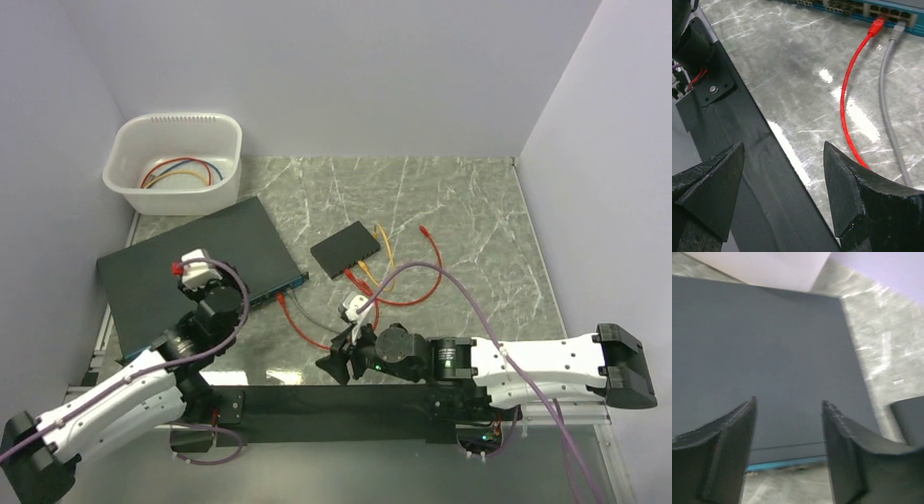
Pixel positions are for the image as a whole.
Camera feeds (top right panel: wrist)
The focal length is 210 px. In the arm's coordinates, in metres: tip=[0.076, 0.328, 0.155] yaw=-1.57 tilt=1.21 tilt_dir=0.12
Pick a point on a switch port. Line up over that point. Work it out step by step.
Switch port: at (878, 17)
Going straight down, the gripper lands at: (820, 168)
Offset right in the picture: about 0.094 m
Offset up in the picture: about 0.201 m
Picture right, in the arm's axes = (cos(yaw), sin(yaw)) = (cos(-1.57), sin(-1.57)) = (0.001, -1.000)
Picture up, in the arm's axes = (-sin(yaw), cos(yaw)) = (1.000, 0.001)
Move = offset right * picture right + offset up * picture up = 0.094 * (0.001, -1.000) + 0.201 * (1.000, 0.001) = (0.201, -0.094) m
New position = tip + move = (0.076, 0.328) + (0.201, -0.094) = (0.277, 0.234) m
Distance to move = sqrt(0.201^2 + (-0.094)^2) = 0.222 m
Lined up before the move (within 0.02 m)? 0.222 >= 0.02, so no
